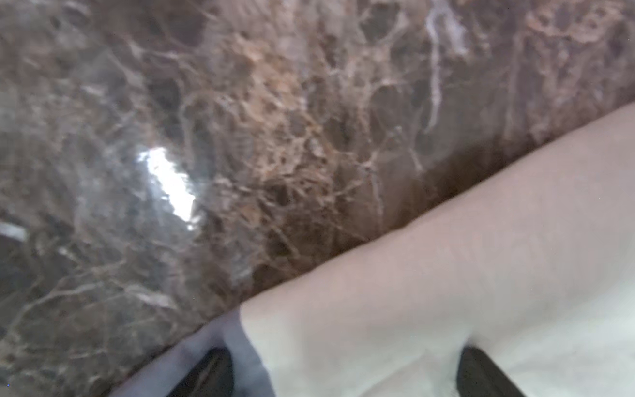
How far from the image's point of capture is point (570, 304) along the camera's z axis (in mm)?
82

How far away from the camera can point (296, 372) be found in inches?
3.46

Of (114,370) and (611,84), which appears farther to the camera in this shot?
(114,370)

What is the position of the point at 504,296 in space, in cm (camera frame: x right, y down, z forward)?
(4.9, 2.4, 8.1)

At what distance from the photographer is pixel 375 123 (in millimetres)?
76

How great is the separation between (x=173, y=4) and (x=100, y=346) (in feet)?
0.278

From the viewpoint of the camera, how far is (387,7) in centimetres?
6.7

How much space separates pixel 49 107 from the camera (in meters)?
0.075

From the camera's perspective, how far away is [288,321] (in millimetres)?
87

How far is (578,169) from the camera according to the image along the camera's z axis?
78 mm

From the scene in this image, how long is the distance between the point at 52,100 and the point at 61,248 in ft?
0.111

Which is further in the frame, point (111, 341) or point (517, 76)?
point (111, 341)

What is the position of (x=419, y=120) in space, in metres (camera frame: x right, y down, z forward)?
(0.025, -0.018, 0.076)

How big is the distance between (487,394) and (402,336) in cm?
2.2

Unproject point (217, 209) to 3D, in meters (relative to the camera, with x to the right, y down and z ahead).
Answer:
(-0.024, 0.002, 0.083)

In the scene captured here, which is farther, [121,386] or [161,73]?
[121,386]

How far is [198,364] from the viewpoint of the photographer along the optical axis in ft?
0.295

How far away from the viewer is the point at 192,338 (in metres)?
0.093

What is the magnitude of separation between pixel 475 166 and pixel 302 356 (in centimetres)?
6.4

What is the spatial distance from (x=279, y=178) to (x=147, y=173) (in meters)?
0.030

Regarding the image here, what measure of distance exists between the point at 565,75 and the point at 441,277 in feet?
0.182
